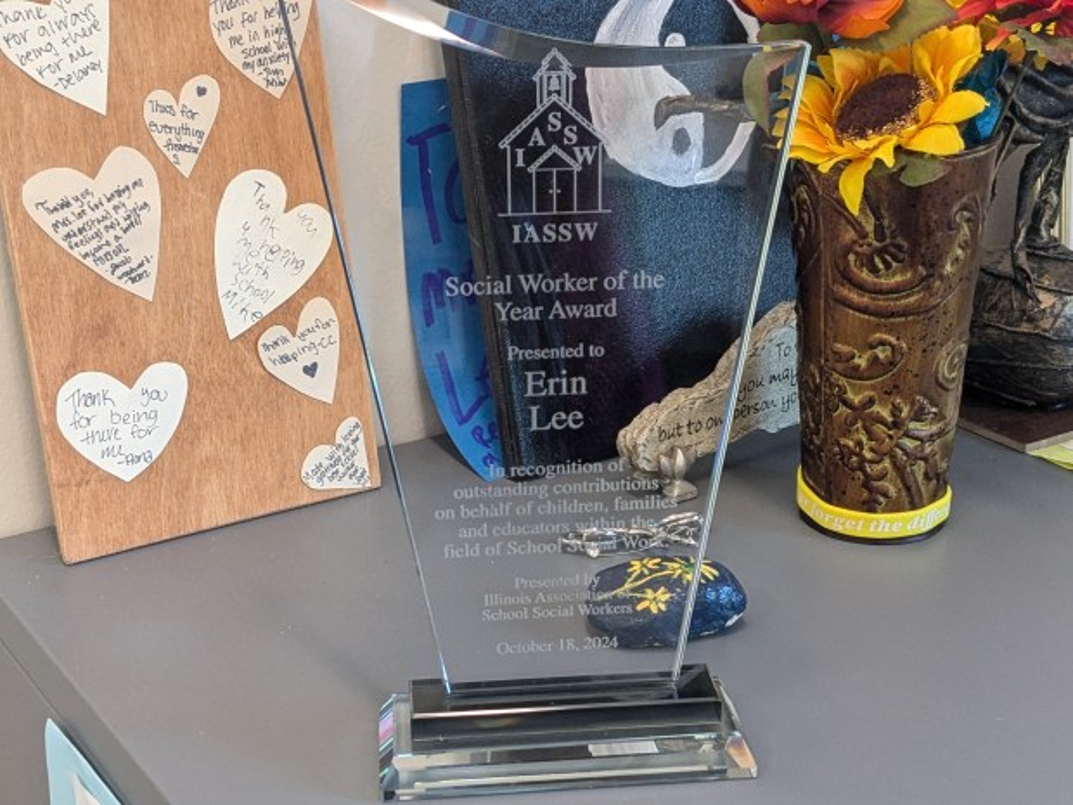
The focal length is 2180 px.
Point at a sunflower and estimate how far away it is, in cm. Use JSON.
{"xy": [886, 106], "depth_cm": 92.8}
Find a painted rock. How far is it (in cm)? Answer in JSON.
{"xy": [661, 601], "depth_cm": 90.0}
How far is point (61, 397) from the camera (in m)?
0.985
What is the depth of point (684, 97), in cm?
81.1
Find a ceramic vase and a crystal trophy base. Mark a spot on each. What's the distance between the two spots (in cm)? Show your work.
Ceramic vase: at (885, 345), depth ≈ 97.9 cm
Crystal trophy base: at (559, 734), depth ≈ 86.4 cm
Difference in the image plane ≈ 21.6 cm
Depth difference = 97.9 - 86.4 = 11.5 cm
Straight-line distance = √(difference in the image plane² + depth difference²) = √(21.6² + 11.5²) = 24.5 cm
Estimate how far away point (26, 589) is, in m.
0.987
